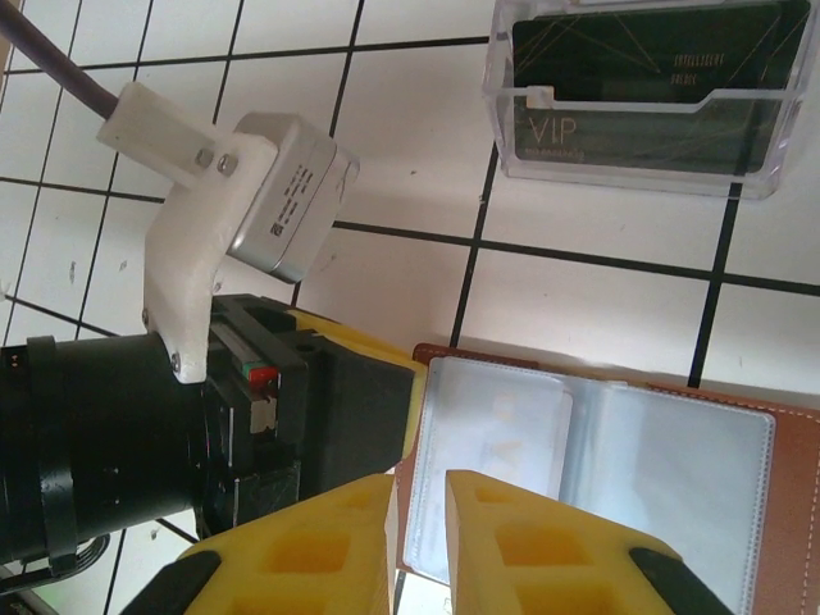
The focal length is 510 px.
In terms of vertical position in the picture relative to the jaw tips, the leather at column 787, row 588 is further down.
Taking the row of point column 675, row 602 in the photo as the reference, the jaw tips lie above it.
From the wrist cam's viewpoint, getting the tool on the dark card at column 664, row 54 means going up.
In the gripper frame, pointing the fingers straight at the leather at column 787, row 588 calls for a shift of 124 millimetres to the right and 85 millimetres down.
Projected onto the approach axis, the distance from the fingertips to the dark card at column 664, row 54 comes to 125 millimetres.
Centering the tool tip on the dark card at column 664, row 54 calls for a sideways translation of 84 millimetres to the right.
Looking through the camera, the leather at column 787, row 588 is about 168 millimetres away.
